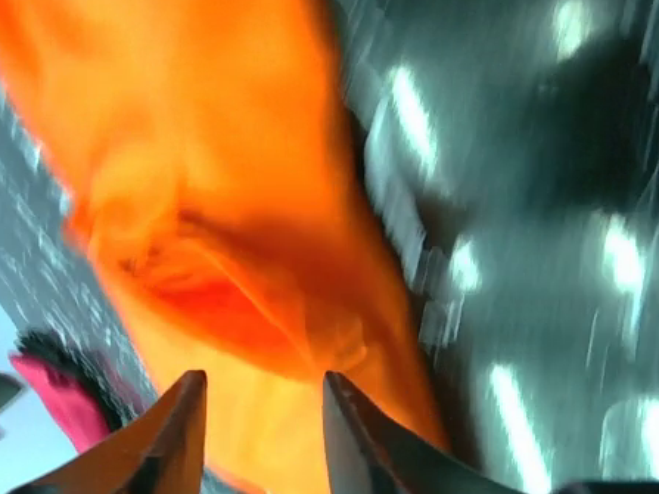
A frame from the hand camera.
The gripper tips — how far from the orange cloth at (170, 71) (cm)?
9.7 centimeters
